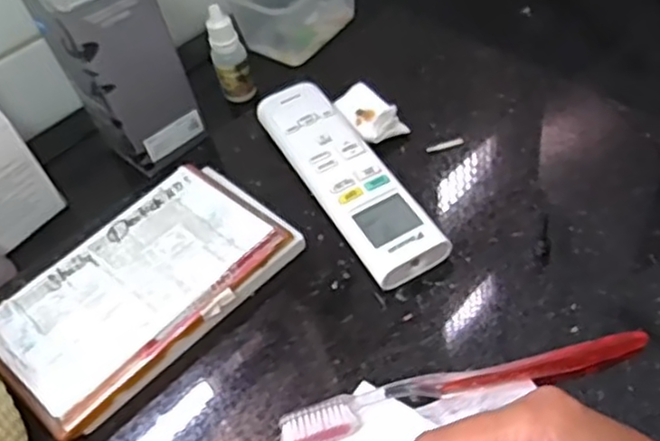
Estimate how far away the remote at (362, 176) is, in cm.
43.7
